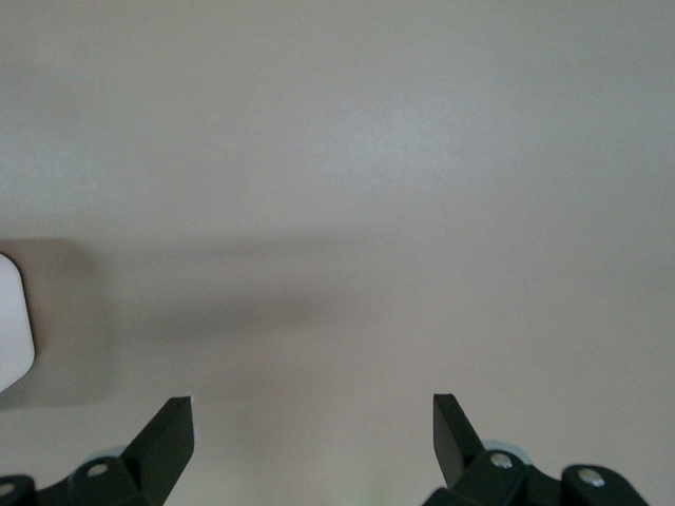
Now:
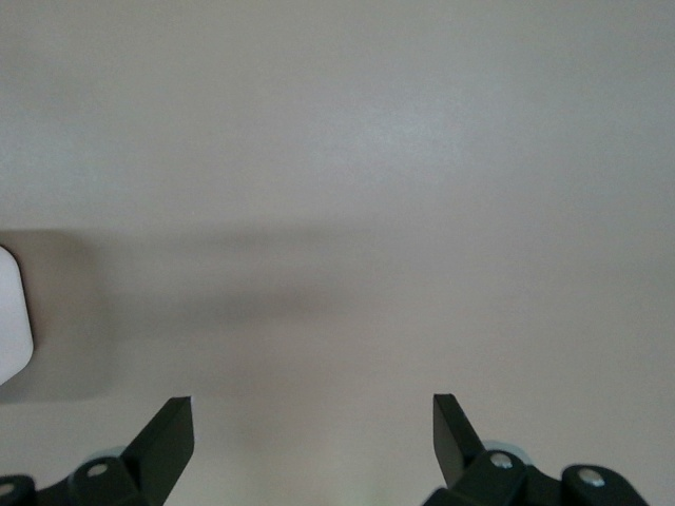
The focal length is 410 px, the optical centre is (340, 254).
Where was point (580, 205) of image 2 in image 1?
[565, 207]
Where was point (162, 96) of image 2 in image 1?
[160, 107]
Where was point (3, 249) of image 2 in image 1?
[5, 257]
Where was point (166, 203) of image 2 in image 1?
[164, 211]
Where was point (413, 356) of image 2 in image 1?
[407, 356]
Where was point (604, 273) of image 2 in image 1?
[590, 272]
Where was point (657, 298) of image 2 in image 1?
[641, 296]
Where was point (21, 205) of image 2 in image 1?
[22, 214]
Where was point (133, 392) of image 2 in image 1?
[133, 396]
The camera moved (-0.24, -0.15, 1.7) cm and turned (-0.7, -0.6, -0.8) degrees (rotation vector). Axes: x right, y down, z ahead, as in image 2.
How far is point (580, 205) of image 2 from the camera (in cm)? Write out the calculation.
Match in image 1: (565, 207)
Lens distortion: small
With the camera's turn undone = (565, 207) rotated by (0.7, 0.6, 0.8) degrees = (572, 205)
Shift in x = 572 - 580 = -8 px, too small to triangulate
Depth by eye ≈ 55.1 cm
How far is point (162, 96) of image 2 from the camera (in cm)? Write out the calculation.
Match in image 1: (160, 107)
Lens distortion: small
With the camera's turn undone = (160, 107) rotated by (0.7, 0.6, 0.8) degrees = (166, 100)
Shift in x = 166 - 162 = 4 px, too small to triangulate
Depth by eye ≈ 52.5 cm
